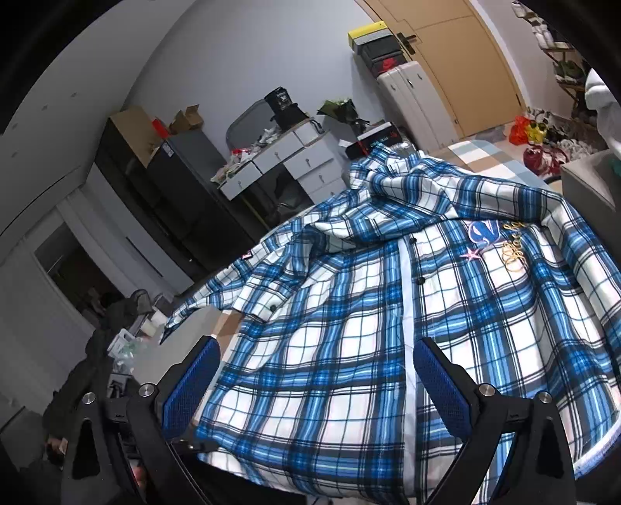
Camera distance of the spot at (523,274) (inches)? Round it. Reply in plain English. The range from the camera to the spot at (523,274) is 7 inches.
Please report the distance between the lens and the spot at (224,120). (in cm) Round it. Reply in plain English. The spot at (224,120) lies at roughly 171 centimeters from the camera.
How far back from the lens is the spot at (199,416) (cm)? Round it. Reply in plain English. Looking through the camera, the spot at (199,416) is about 24 centimeters away.
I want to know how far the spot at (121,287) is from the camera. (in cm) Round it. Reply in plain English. From the lens, the spot at (121,287) is about 220 centimeters away.
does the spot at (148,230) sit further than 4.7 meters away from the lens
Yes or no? no
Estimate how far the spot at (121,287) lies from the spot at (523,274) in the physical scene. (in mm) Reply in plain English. distance from the spot at (523,274) to the spot at (121,287) is roughly 3329 millimeters
